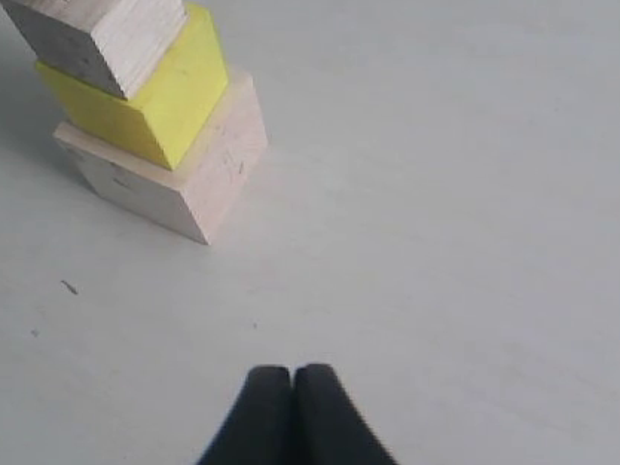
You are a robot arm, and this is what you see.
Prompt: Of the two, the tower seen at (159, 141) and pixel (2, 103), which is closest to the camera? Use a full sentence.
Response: Of the tower seen at (159, 141) and pixel (2, 103), the one in front from the camera's view is the tower seen at (159, 141).

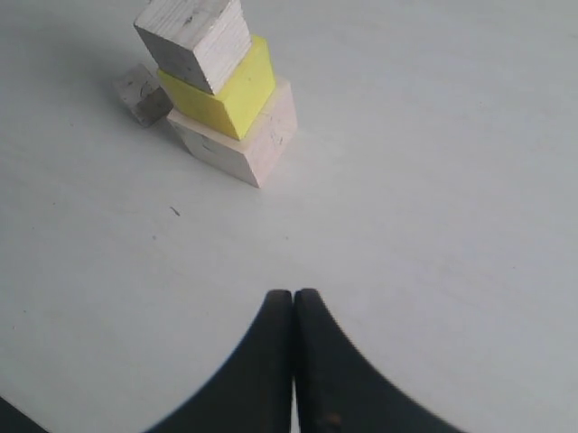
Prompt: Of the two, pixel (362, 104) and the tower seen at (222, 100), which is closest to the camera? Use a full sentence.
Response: Of pixel (362, 104) and the tower seen at (222, 100), the one in front from the camera's view is the tower seen at (222, 100).

